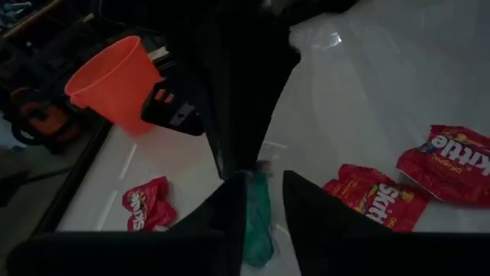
Q: In the camera's view, which way, right or left, should the red packet at 446,165 be pushed to move it toward the gripper? Answer in JSON.
A: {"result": "left"}
Q: From the camera's perspective, should a hand pushing the red packet at 446,165 sideways away from the gripper start on its left or right side? Answer in JSON.
A: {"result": "left"}
Q: Cropping away the half of the image with the bucket at 109,87, which half would be kept, right or left? Answer in JSON.
A: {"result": "right"}
